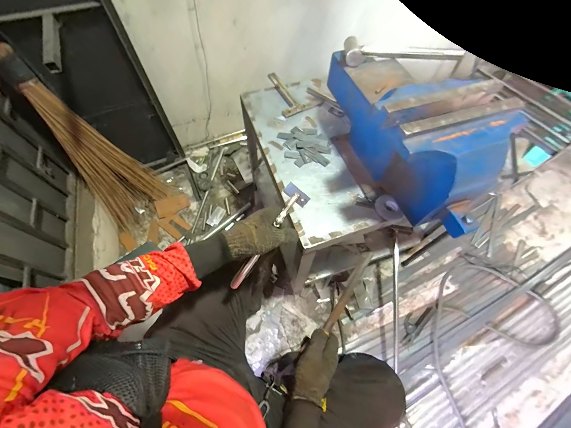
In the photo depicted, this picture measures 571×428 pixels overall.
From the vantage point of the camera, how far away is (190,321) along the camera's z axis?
486 millimetres

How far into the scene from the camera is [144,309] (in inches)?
13.48

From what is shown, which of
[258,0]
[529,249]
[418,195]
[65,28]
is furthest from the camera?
[529,249]

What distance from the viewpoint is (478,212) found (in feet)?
3.98

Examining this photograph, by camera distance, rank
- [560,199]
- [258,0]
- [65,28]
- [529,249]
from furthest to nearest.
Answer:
[560,199]
[529,249]
[258,0]
[65,28]

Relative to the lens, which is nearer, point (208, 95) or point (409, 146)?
point (409, 146)

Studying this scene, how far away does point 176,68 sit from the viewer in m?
1.05

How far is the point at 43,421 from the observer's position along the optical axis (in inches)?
6.43

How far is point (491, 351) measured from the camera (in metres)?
0.92

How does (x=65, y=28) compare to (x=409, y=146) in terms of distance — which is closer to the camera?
(x=409, y=146)

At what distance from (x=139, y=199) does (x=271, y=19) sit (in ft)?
3.23

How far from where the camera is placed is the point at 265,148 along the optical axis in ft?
2.37

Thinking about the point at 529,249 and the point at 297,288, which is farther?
the point at 529,249

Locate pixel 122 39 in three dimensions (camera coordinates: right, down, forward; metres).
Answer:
(-0.539, -0.577, 0.810)

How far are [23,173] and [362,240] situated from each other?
1237mm

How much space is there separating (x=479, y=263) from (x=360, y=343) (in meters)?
0.66

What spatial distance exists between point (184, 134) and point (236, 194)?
45.3cm

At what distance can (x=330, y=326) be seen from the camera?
0.51 meters

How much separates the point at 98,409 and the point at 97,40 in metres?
1.04

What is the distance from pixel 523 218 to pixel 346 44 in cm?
125.0

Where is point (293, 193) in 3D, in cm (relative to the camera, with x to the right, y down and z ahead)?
(1.5, -3.8, 45.0)

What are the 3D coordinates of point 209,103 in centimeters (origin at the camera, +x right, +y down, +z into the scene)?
(-38.4, -56.0, 123.9)

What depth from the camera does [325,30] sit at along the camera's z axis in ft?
3.65
